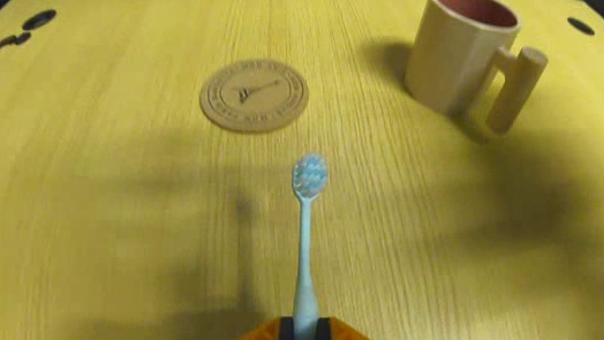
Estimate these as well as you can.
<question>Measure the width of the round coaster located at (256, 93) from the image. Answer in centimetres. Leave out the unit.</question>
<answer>9.1</answer>
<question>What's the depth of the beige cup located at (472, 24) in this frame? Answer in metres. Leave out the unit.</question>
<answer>0.226</answer>
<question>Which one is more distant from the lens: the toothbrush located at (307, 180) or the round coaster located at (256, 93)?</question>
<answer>round coaster</answer>
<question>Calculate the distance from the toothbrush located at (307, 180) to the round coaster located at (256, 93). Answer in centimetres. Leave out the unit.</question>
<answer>15.5</answer>
